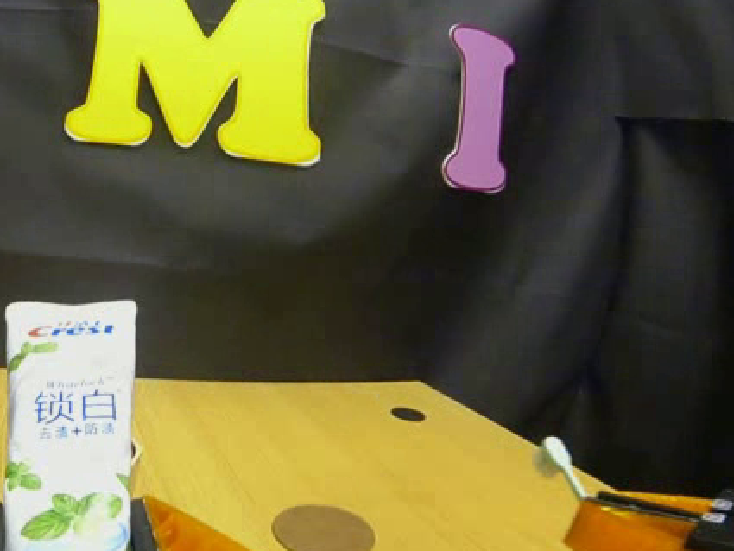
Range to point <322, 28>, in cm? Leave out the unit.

74.6

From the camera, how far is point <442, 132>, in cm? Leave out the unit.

84.9

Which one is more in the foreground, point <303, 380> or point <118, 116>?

point <118, 116>

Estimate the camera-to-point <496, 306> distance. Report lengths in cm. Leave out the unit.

95.3

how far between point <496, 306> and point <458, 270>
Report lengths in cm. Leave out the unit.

10.7

